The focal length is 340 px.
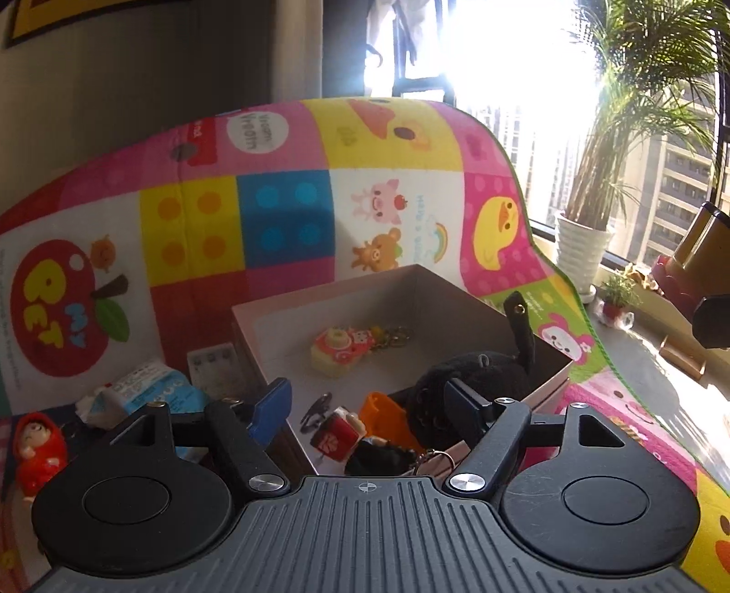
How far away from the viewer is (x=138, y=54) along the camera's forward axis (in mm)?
673

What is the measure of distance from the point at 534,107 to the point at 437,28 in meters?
1.003

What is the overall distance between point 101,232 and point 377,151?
31.7cm

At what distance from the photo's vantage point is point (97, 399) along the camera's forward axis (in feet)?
0.644

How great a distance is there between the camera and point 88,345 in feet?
0.805

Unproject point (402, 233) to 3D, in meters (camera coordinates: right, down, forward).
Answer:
(0.046, -0.083, 0.412)

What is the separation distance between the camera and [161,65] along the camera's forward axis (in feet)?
2.421

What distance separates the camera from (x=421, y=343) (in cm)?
34.5

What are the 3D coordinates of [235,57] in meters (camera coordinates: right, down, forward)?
(-0.305, -0.575, 0.609)

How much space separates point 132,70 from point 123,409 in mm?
1099

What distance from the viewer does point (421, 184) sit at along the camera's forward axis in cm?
40.9

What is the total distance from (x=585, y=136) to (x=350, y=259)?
5.506 ft

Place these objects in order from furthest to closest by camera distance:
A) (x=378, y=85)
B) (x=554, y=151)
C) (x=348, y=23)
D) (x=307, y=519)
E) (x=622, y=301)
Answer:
(x=378, y=85)
(x=554, y=151)
(x=622, y=301)
(x=348, y=23)
(x=307, y=519)

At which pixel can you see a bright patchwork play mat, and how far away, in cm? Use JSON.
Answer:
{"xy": [388, 136], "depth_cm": 39.0}

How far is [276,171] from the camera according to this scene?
0.327 metres

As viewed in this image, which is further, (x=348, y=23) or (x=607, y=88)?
(x=607, y=88)

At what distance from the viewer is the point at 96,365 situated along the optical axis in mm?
250

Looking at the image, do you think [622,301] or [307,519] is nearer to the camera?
[307,519]
